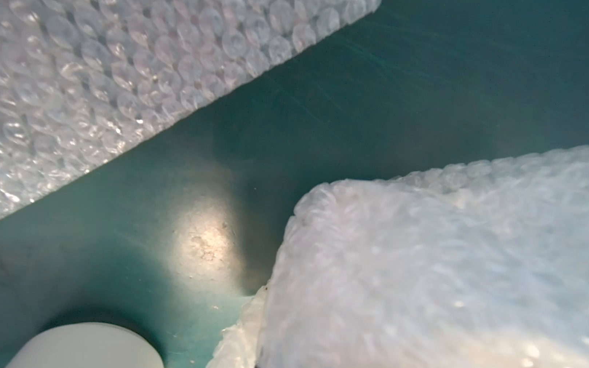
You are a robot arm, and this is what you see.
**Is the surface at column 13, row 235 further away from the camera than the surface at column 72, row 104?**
Yes.

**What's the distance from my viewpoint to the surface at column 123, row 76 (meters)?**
Around 0.099 m.

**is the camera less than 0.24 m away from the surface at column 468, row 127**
Yes.

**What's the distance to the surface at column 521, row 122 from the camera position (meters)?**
Around 0.142 m.

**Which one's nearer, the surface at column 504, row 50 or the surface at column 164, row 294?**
The surface at column 504, row 50.

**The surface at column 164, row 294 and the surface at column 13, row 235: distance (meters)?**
Around 0.078 m.

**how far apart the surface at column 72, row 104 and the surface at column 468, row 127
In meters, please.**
Around 0.190 m.

